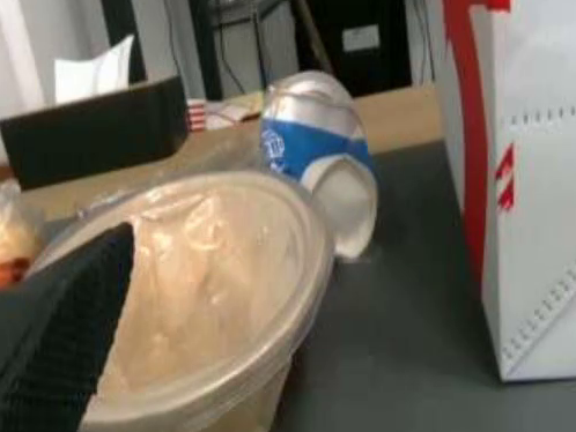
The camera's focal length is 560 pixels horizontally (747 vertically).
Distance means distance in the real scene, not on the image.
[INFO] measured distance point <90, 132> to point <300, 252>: 55.5 cm
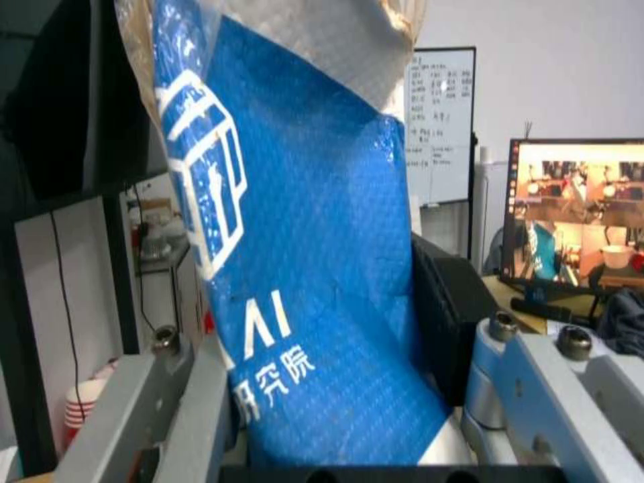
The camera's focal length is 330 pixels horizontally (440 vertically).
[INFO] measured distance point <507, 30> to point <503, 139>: 64.2 cm
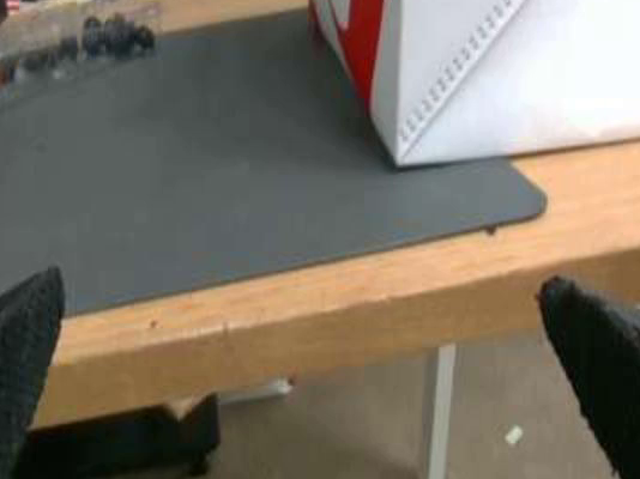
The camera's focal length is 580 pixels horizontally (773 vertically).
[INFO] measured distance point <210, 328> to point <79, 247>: 8.7 cm
